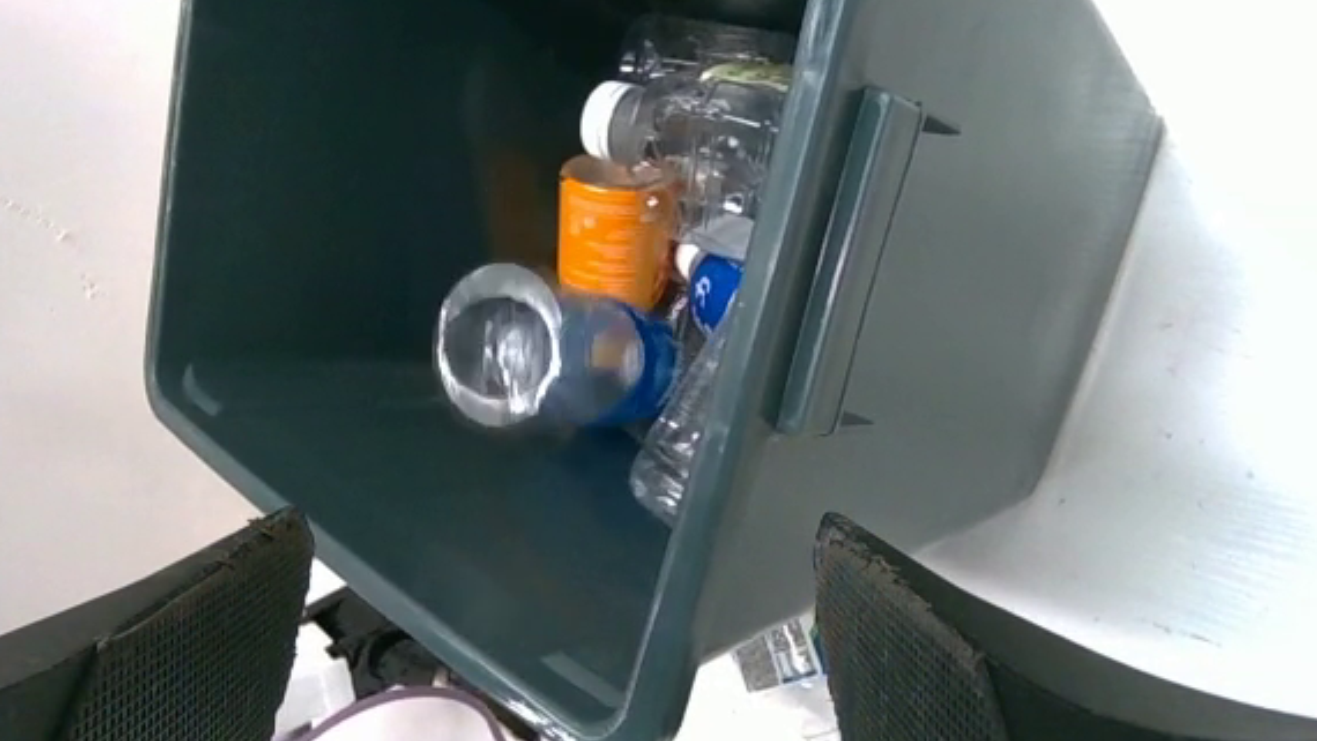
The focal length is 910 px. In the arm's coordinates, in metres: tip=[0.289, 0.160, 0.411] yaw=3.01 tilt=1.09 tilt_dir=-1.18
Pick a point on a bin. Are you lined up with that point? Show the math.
Bin: pixel (400, 26)
Where the gripper would land if lowered vertically: (1155, 460)
Offset right in the image ≈ -0.261 m
Offset up in the image ≈ 0.205 m
Image right, in the arm's axes = (cos(yaw), sin(yaw)) = (cos(3.01), sin(3.01)) = (-0.991, 0.131)
Image up, in the arm's axes = (-sin(yaw), cos(yaw)) = (-0.131, -0.991)
Move = offset right × image right + offset up × image up = -0.261 × (-0.991, 0.131) + 0.205 × (-0.131, -0.991) = (0.232, -0.237) m
New position = tip + move = (0.289, 0.160) + (0.232, -0.237) = (0.521, -0.077) m
Length of the move = √(0.232² + (-0.237)²) = 0.332 m
Lined up (within 0.02 m)? 0.332 ≥ 0.02, so no
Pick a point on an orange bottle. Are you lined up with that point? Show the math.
Orange bottle: pixel (615, 211)
Where the gripper would land if lowered vertically: (1155, 460)
Offset right in the image ≈ -0.217 m
Offset up in the image ≈ 0.127 m
Image right, in the arm's axes = (cos(yaw), sin(yaw)) = (cos(3.01), sin(3.01)) = (-0.991, 0.131)
Image up, in the arm's axes = (-sin(yaw), cos(yaw)) = (-0.131, -0.991)
Move = offset right × image right + offset up × image up = -0.217 × (-0.991, 0.131) + 0.127 × (-0.131, -0.991) = (0.198, -0.154) m
New position = tip + move = (0.289, 0.160) + (0.198, -0.154) = (0.487, 0.006) m
Length of the move = √(0.198² + (-0.154)²) = 0.251 m
Lined up (within 0.02 m)? 0.251 ≥ 0.02, so no
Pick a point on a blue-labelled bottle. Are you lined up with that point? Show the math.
Blue-labelled bottle: pixel (530, 349)
Where the gripper would land if lowered vertically: (1155, 460)
Offset right in the image ≈ -0.172 m
Offset up in the image ≈ 0.046 m
Image right, in the arm's axes = (cos(yaw), sin(yaw)) = (cos(3.01), sin(3.01)) = (-0.991, 0.131)
Image up, in the arm's axes = (-sin(yaw), cos(yaw)) = (-0.131, -0.991)
Move = offset right × image right + offset up × image up = -0.172 × (-0.991, 0.131) + 0.046 × (-0.131, -0.991) = (0.164, -0.068) m
New position = tip + move = (0.289, 0.160) + (0.164, -0.068) = (0.453, 0.092) m
Length of the move = √(0.164² + (-0.068)²) = 0.178 m
Lined up (within 0.02 m)? 0.178 ≥ 0.02, so no
